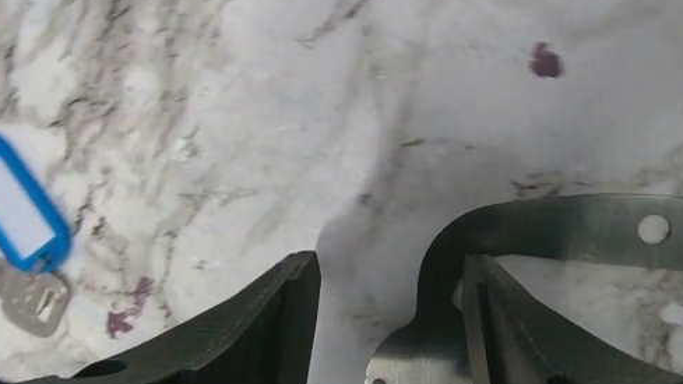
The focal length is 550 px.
1. Which border of the image, right or left, is nearer to the blue tag @ x=4, y=193?
Left
2. If a marble started at the blue tag @ x=4, y=193 and rolled straight toward the right edge of the photo, would it cross the photo's centre line?
Yes
